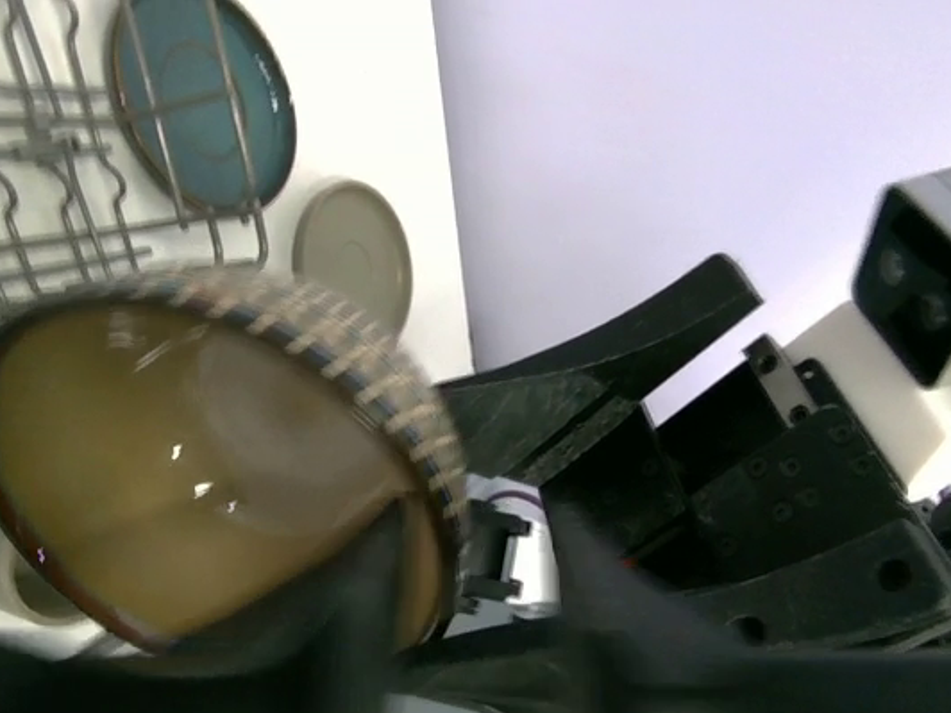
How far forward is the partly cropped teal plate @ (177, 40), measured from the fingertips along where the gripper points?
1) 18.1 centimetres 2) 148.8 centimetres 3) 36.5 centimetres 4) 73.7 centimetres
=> 3) 36.5 centimetres
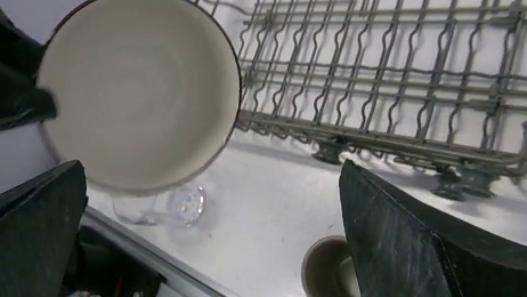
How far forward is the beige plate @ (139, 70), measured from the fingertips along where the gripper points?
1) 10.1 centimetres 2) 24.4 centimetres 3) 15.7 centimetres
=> 1) 10.1 centimetres
